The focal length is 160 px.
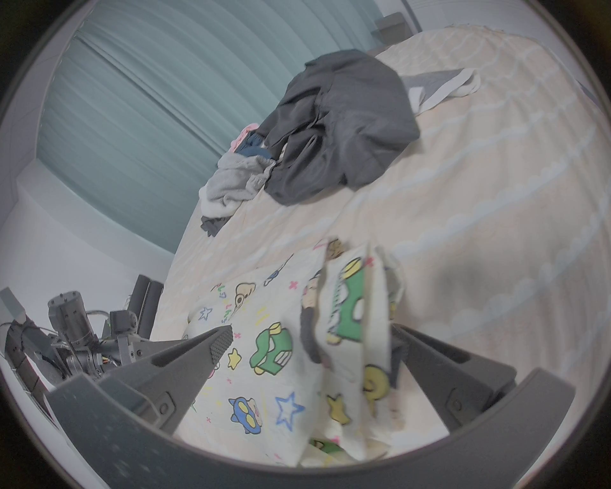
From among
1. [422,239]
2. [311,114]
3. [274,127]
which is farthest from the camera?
[274,127]

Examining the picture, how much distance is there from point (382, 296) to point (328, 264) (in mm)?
43

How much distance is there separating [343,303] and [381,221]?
4.32 inches

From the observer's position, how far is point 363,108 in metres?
0.15

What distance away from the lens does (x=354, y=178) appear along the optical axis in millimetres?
181

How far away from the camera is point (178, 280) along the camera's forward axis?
0.52m

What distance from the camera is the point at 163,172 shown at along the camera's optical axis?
1189 millimetres

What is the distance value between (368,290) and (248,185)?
402 millimetres

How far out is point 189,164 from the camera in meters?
1.22

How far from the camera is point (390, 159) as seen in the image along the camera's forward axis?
0.17 m

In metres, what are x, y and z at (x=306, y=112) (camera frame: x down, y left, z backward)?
(-0.197, -0.002, -0.207)

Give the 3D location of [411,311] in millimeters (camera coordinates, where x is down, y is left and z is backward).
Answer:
(51, -80, -106)

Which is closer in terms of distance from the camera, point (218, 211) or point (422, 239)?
point (422, 239)

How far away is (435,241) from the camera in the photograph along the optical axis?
116mm

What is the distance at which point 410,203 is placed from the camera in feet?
0.47

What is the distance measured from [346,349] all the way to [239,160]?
443mm

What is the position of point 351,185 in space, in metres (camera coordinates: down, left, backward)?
(-0.071, -0.056, -0.189)

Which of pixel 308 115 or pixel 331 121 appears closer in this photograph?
pixel 331 121

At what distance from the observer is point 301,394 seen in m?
0.07

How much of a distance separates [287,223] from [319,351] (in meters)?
0.20

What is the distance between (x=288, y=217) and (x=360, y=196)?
118 mm

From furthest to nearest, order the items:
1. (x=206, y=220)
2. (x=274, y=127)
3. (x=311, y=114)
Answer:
(x=206, y=220)
(x=274, y=127)
(x=311, y=114)

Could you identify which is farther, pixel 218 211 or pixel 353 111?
pixel 218 211
